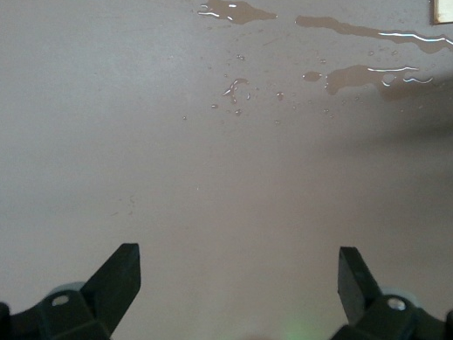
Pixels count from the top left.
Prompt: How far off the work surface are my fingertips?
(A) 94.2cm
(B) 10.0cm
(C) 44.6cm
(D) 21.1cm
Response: (C)

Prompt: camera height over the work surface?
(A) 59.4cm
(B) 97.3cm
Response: (A)

